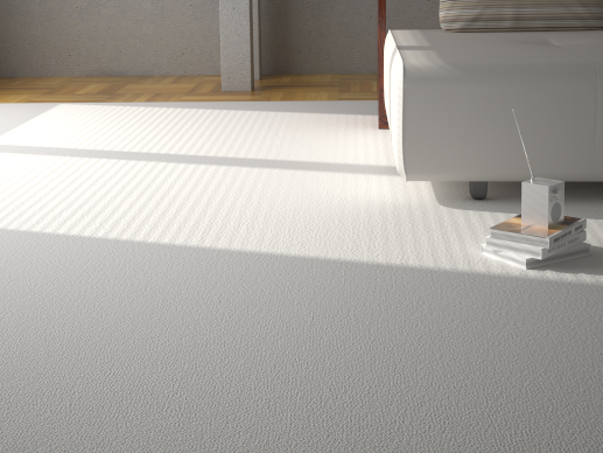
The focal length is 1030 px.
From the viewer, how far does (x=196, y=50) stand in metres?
7.68

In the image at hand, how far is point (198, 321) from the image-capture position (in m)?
2.67

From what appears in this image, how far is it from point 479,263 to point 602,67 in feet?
3.29

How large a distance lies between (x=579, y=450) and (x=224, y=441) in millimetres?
663

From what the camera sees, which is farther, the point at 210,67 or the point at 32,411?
the point at 210,67

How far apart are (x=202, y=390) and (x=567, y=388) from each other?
77 centimetres

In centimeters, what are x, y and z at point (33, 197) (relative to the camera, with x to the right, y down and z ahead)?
(-104, -11, 397)

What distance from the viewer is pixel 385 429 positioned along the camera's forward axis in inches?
82.9

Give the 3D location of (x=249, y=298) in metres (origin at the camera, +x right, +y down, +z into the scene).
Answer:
(-0.14, 0.19, 2.84)

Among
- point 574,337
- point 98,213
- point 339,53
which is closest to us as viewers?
point 574,337

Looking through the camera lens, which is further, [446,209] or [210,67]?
[210,67]

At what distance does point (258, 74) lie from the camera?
7.34 meters

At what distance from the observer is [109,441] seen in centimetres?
205

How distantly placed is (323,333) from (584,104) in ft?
5.21

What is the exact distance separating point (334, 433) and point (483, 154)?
1874mm

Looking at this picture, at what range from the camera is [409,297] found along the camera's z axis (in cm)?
285

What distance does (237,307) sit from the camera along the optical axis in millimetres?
2774

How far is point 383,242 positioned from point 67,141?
2.32 m

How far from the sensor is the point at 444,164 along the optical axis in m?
3.76

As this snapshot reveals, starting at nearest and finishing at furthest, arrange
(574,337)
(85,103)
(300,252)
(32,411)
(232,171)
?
(32,411)
(574,337)
(300,252)
(232,171)
(85,103)

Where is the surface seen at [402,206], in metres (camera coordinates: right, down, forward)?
(0.37, -0.08, 3.80)

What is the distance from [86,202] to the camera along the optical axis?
153 inches

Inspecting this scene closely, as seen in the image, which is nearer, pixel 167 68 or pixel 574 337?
pixel 574 337
